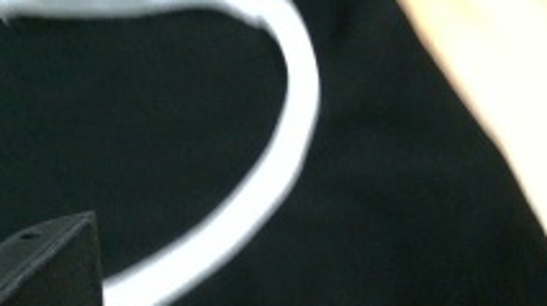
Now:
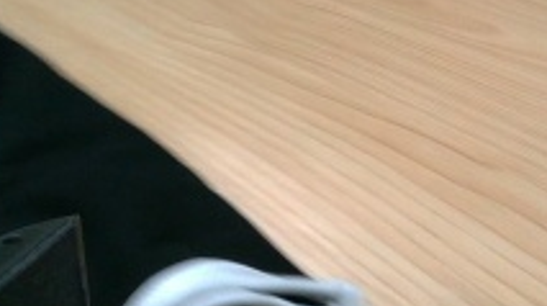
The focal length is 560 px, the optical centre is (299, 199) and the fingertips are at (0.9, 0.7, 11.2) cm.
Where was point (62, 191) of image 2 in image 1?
[382, 181]
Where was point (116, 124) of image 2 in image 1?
[460, 114]
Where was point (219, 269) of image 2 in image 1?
out of view
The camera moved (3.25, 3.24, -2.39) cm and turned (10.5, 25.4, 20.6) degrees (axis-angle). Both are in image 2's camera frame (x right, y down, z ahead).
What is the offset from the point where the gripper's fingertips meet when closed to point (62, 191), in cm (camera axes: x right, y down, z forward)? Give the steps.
Match in image 1: (382, 181)
Lens distortion: small
With the camera's turn undone = (382, 181) rotated by (-10.5, -25.4, -20.6) degrees = (140, 302)
Parallax in y = 302 - 191 = 111 px
Pixels from centre = 302 - 199 = 103 px
Depth = (focal length * move down - pixels from centre * move ahead) / parallax = (560 * 3.24 - 103 * (-2.39)) / 111 = (1814.4 - (-246.17)) / 111 = 2060.57 / 111 = 18.6 cm
Right of the camera = (x - centre x) * depth / focal length = (62 - 299) * 18.6 / 560 = -7.9 cm
Down from the camera = (y - centre y) * depth / focal length = (191 - 199) * 18.6 / 560 = -0.3 cm
Offset = (right, down, depth) - fingertips = (-7.9, -0.3, 18.6) - (0.9, 0.7, 11.2) = (-8.8, -1.0, 7.4) cm
Would closing now pinch that exact spot? no
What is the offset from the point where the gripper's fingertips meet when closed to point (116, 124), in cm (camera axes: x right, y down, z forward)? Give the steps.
Match in image 1: (460, 114)
Lens distortion: small
With the camera's turn undone = (460, 114) rotated by (-10.5, -25.4, -20.6) degrees = (190, 212)
Parallax in y = 212 - 124 = 88 px
Pixels from centre = 212 - 199 = 13 px
Depth = (focal length * move down - pixels from centre * move ahead) / parallax = (560 * 3.24 - 13 * (-2.39)) / 88 = (1814.4 - (-31.07)) / 88 = 1845.47 / 88 = 21.0 cm
Right of the camera = (x - centre x) * depth / focal length = (116 - 299) * 21.0 / 560 = -6.9 cm
Down from the camera = (y - centre y) * depth / focal length = (124 - 199) * 21.0 / 560 = -2.8 cm
Offset = (right, down, depth) - fingertips = (-6.9, -2.8, 21.0) - (0.9, 0.7, 11.2) = (-7.8, -3.5, 9.8) cm
Would closing now pinch that exact spot? no
